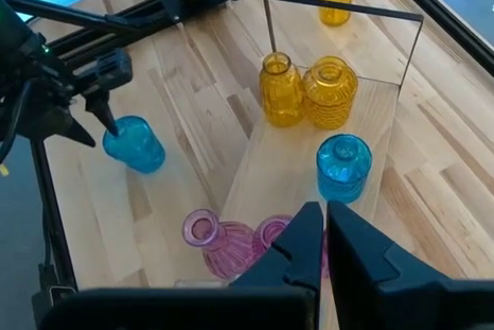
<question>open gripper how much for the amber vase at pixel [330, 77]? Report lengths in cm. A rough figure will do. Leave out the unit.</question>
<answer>6</answer>
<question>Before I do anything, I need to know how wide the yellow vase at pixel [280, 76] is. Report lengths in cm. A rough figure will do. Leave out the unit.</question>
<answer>6</answer>
